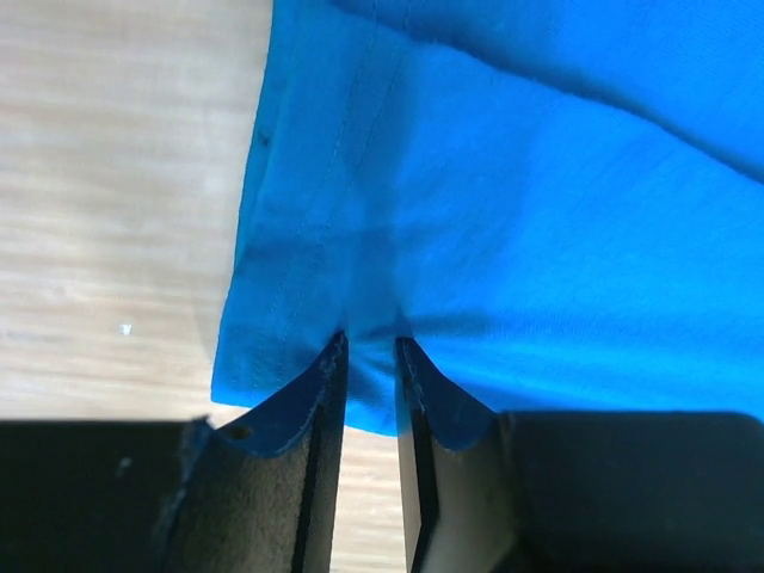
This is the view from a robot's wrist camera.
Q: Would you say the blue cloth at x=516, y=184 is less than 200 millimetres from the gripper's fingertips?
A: Yes.
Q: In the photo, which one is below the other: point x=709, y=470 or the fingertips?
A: Point x=709, y=470.
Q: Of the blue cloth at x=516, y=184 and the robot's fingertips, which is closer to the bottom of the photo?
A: The robot's fingertips.
